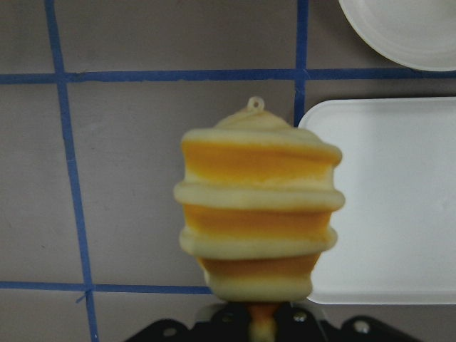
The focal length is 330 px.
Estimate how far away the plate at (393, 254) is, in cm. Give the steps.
True span ≈ 22.5 cm
Edge pixels: (377, 99), (377, 303)
Apparent span = 303 - 99 = 204 px
Depth = focal length × true span / apparent span = 330 × 22.5 / 204 = 36.4 cm
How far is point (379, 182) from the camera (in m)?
0.340
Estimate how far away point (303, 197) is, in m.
0.107
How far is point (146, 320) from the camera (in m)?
0.402
